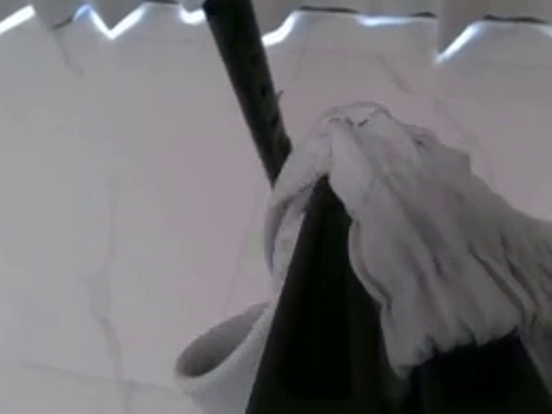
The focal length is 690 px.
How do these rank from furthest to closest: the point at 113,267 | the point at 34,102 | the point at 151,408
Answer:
the point at 34,102
the point at 113,267
the point at 151,408

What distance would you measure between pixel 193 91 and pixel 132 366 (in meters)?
0.618

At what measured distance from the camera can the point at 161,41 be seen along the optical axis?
1.615 metres

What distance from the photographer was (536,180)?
1.267 metres

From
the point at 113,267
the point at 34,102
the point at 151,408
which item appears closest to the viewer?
the point at 151,408

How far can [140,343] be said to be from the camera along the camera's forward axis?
4.090ft

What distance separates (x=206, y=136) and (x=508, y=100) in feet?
2.064

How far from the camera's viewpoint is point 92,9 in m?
1.614

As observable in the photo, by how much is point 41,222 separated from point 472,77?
939 mm

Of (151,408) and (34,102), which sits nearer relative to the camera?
(151,408)

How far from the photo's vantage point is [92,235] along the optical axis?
4.531 ft

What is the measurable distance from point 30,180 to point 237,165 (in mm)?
452

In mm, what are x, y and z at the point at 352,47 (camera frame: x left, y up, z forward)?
(-171, 353, 1503)

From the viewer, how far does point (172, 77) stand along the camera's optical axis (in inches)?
61.17

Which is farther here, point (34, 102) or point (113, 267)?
point (34, 102)

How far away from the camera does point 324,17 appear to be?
156.2cm

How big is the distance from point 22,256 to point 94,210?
0.166 meters

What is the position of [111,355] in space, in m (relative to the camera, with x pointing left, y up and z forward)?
(0.293, -0.268, 1.242)

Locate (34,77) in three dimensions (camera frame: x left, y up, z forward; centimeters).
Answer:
(56.3, 30.6, 163.2)

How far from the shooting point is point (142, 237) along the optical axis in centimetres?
135.7

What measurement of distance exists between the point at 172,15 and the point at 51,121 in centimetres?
38.2

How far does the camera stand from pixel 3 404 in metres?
1.228
